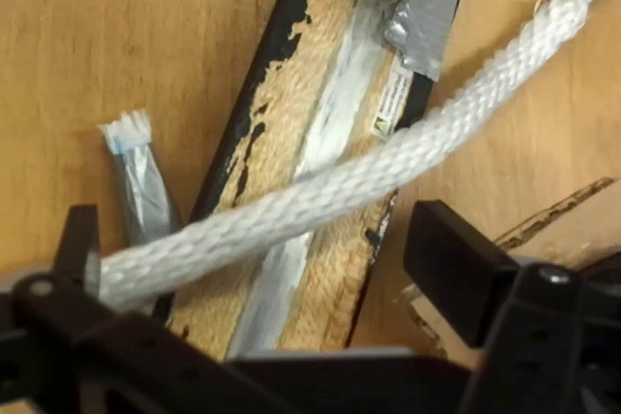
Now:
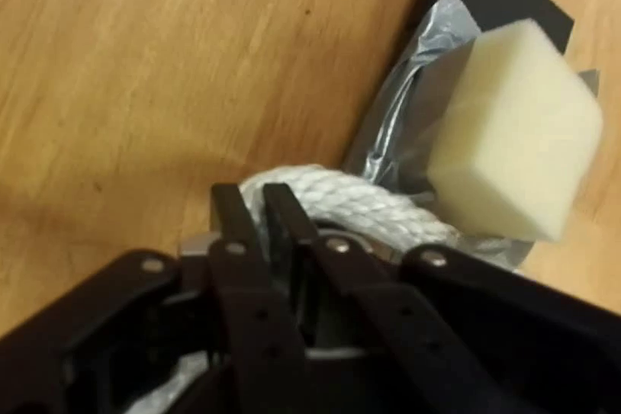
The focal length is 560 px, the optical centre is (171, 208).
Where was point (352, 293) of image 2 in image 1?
on the gripper
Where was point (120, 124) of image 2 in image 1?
out of view
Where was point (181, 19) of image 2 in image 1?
out of view
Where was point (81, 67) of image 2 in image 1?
out of view
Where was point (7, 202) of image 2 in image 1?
out of view
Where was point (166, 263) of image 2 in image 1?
on the gripper
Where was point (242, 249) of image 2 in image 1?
on the gripper
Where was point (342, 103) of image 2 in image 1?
out of view
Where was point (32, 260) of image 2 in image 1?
out of view
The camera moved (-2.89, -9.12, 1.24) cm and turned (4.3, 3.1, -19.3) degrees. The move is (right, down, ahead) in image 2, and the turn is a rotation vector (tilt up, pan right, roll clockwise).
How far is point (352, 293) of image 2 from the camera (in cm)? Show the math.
Same point in image 1: it moves with the camera, so can't triangulate
Estimated depth ≈ 10.2 cm
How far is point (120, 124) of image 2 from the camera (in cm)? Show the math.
Same point in image 1: out of view, so can't triangulate
Estimated depth ≈ 19.2 cm
